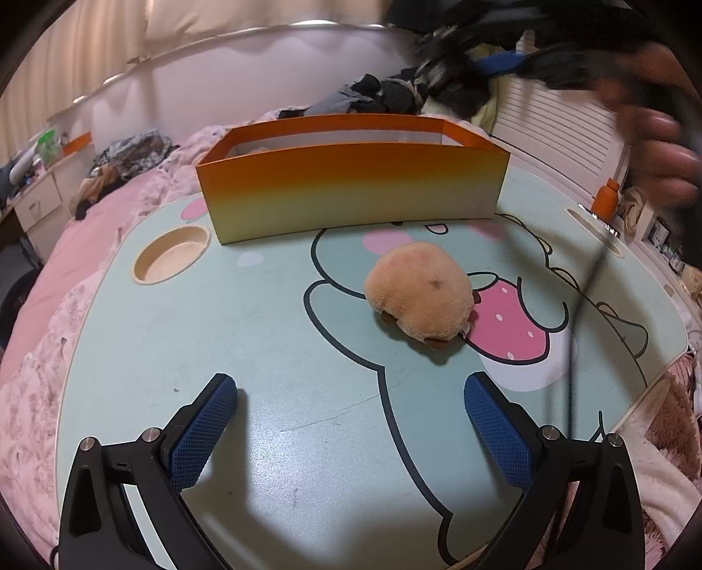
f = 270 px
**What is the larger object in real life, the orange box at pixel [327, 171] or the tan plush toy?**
The orange box.

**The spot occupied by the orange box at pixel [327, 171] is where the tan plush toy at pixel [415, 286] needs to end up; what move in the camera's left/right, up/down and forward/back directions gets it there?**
4.5 cm to the left / 8.2 cm up / 5.1 cm forward.

